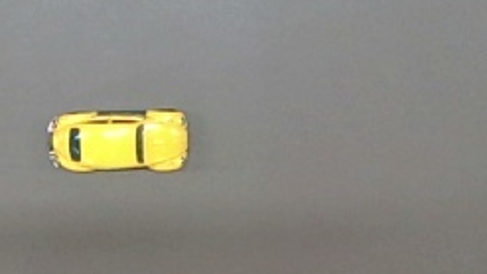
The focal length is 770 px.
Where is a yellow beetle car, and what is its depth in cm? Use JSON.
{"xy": [91, 140], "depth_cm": 58.0}
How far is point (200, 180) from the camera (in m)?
0.62
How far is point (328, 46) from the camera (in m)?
0.60
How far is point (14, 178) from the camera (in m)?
0.62
